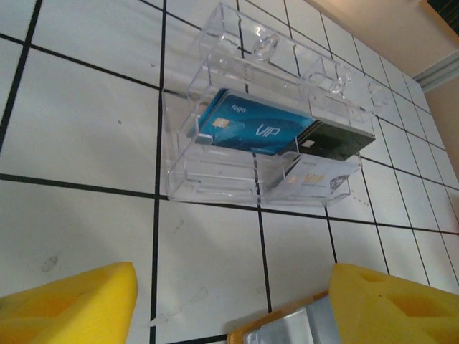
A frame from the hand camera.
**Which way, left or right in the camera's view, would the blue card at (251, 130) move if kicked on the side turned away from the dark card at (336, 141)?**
right

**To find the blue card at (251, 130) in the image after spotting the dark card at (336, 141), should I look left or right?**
left

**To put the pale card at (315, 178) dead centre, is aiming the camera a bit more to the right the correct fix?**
yes

